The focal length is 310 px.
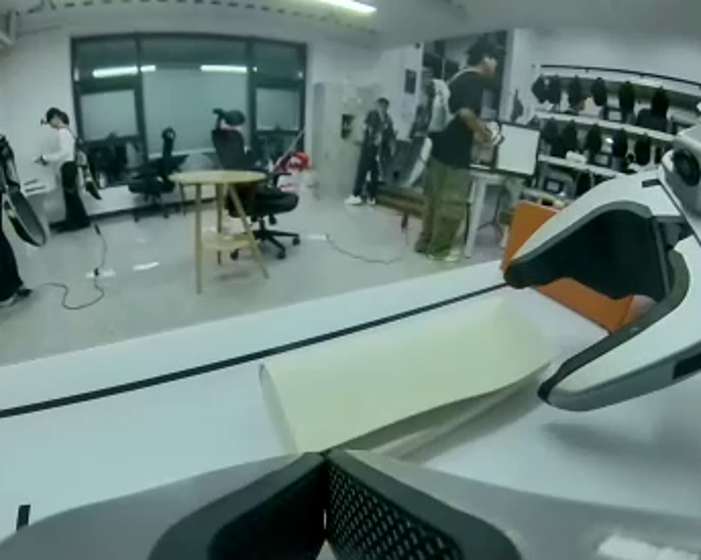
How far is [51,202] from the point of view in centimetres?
272.0

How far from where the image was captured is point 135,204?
3560 mm

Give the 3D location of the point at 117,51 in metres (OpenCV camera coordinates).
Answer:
(-3.048, -3.156, 2.946)

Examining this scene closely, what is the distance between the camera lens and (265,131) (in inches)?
179.95

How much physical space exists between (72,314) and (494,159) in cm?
332.1

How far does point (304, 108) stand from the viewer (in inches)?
187.09

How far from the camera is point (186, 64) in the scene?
139.78 inches

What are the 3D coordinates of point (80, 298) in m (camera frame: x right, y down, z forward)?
(-1.795, 0.103, 1.617)

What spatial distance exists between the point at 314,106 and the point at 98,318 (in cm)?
440.3

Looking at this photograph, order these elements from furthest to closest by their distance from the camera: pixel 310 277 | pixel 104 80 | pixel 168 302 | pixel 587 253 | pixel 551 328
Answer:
pixel 104 80
pixel 310 277
pixel 168 302
pixel 551 328
pixel 587 253

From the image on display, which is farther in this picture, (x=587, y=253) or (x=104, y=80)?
(x=104, y=80)

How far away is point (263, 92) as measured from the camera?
430.6 cm

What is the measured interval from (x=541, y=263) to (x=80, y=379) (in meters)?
0.293

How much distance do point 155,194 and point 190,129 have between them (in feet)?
3.967

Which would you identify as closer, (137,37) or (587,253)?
(587,253)

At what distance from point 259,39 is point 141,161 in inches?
101.12

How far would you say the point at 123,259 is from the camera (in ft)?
7.294

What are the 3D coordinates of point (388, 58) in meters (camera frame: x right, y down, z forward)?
(0.726, -3.965, 4.868)

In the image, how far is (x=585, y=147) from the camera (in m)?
2.358

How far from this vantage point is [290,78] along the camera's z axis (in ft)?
14.486

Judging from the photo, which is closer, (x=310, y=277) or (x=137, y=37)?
(x=310, y=277)

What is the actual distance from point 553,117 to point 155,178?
4545mm

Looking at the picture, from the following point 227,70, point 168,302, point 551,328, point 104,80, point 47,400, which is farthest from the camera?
point 227,70
